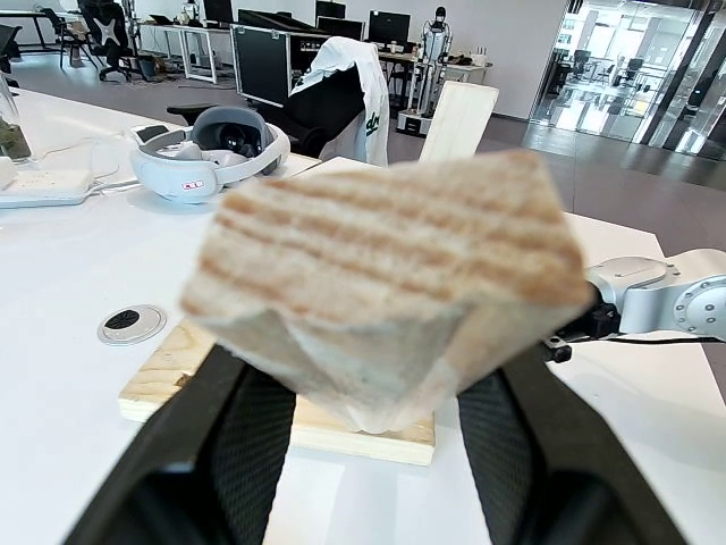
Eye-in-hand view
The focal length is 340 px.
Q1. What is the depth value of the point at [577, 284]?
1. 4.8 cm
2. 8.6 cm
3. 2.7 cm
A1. 1

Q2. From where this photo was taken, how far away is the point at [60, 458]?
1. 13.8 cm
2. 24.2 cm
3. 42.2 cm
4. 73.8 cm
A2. 2

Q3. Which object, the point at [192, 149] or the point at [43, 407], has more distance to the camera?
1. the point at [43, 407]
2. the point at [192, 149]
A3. 2

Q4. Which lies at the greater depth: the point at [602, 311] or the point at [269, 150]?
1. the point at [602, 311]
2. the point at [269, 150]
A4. 2

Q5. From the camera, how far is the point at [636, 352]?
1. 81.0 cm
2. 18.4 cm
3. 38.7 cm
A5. 3

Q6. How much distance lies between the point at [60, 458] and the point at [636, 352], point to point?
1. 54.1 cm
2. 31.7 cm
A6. 1

